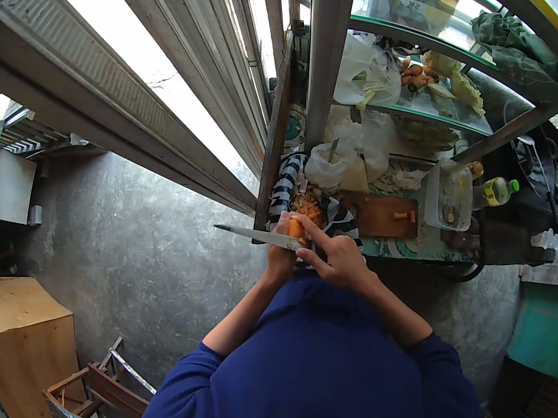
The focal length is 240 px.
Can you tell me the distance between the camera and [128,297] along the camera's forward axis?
138.3cm

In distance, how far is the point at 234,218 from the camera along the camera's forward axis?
4.528 ft

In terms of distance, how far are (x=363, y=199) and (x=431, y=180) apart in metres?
0.226

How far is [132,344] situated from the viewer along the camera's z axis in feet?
4.424

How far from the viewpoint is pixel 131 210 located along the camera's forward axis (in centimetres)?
143.6

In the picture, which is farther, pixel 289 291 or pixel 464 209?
pixel 464 209

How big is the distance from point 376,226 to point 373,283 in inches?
12.10

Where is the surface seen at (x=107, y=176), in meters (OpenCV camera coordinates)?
(-1.376, -0.269, 1.509)

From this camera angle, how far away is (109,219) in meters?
1.432

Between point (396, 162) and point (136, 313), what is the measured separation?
5.910 feet

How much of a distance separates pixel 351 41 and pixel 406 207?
1.446ft

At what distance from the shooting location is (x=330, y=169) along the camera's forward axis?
489 mm

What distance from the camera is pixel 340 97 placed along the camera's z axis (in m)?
0.379

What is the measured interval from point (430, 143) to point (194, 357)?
0.706 meters

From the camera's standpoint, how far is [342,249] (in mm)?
317

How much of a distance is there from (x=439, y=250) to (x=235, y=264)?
3.561ft

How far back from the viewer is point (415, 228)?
22.82 inches

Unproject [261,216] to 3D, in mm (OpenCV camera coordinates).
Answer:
(-35, 14, 476)

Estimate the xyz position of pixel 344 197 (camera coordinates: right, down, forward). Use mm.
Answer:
(178, -31, 622)
